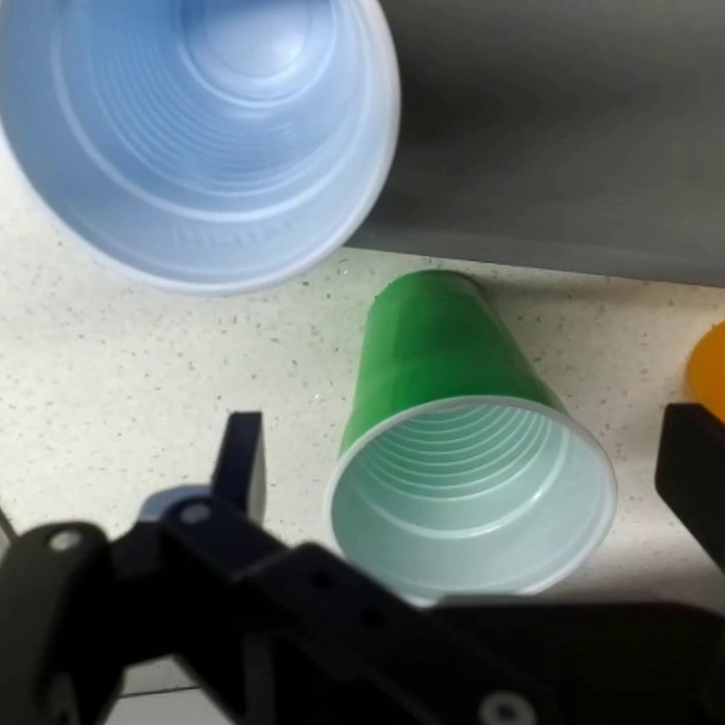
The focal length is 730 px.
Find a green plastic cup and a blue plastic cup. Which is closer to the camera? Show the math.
Green plastic cup: pixel (471, 491), depth ≈ 28.8 cm
Blue plastic cup: pixel (193, 114), depth ≈ 24.8 cm
Comparison: 24.8 < 28.8
Answer: blue plastic cup
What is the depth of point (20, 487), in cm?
39.2
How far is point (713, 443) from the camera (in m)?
0.14
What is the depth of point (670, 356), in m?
0.34
